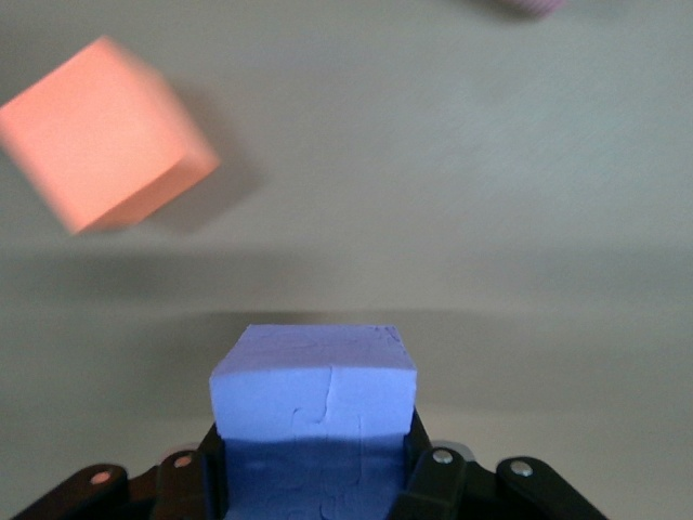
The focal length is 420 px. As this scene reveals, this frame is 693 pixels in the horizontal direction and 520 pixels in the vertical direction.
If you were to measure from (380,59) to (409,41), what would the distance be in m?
0.019

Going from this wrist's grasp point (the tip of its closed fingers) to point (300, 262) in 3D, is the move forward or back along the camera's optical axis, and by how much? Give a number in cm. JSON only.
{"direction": "forward", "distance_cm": 9.4}

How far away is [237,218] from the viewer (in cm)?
25.3

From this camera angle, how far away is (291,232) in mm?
255

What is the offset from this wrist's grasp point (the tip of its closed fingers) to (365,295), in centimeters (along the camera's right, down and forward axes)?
(2.1, -3.9, 9.8)

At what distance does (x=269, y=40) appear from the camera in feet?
0.784

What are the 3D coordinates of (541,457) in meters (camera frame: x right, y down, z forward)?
(0.130, 0.132, 0.279)

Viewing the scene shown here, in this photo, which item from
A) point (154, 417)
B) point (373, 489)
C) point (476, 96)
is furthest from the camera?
point (154, 417)

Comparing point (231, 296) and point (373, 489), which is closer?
point (373, 489)

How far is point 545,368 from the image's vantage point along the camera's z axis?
0.886 ft

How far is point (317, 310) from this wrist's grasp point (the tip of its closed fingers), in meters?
0.103

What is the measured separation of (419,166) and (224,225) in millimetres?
123

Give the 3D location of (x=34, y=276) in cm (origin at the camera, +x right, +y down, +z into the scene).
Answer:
(-19.5, 0.9, 25.6)

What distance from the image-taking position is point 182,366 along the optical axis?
266mm

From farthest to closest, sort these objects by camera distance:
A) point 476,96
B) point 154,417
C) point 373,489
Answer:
point 154,417, point 476,96, point 373,489

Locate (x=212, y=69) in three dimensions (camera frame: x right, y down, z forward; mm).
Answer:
(-79, -111, 241)

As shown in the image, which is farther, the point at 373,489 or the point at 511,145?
the point at 511,145

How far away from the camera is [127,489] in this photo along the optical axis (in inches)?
4.22

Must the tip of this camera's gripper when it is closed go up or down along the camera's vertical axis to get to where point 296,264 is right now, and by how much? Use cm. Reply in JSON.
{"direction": "up", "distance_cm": 5.8}

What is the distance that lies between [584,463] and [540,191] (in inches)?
7.30

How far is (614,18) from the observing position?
240mm

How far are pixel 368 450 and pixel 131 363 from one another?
20.0cm

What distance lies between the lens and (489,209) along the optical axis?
255mm

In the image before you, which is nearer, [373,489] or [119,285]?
[373,489]

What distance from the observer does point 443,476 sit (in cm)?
10.4

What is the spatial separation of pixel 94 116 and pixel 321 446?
0.171 m

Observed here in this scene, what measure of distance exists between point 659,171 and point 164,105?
0.289 meters
